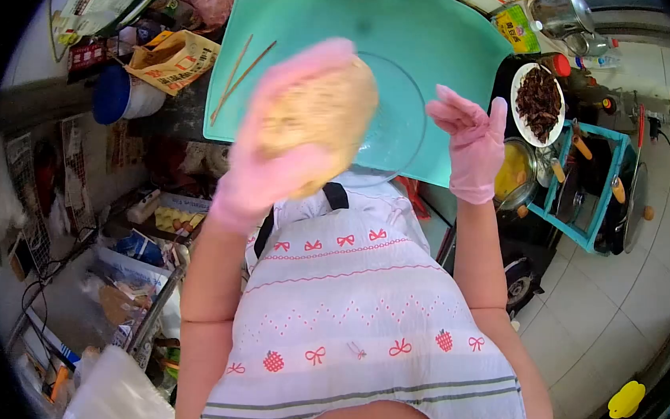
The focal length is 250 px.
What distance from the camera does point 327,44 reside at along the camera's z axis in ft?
0.436

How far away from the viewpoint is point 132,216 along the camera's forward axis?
0.657m

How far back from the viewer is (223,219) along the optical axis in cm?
19.8

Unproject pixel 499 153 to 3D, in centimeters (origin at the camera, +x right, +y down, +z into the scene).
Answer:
(19.1, -6.6, 23.3)

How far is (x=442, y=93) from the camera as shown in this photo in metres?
0.252

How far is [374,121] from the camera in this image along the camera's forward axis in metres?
0.533

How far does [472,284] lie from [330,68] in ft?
1.053

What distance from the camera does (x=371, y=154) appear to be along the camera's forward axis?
1.762 feet

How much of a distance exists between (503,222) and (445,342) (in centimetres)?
58.5

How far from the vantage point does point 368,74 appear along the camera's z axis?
0.153 metres

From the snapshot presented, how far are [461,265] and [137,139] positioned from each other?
1.262 m

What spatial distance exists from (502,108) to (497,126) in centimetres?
2.8

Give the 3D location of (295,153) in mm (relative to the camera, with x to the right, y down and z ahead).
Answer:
(-25, -35, 147)

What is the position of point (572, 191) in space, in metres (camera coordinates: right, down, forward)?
(0.749, -0.061, 0.497)

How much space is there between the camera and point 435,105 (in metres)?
0.266

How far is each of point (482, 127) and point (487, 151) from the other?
0.133 feet

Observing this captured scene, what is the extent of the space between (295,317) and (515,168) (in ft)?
2.257

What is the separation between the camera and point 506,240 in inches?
25.36
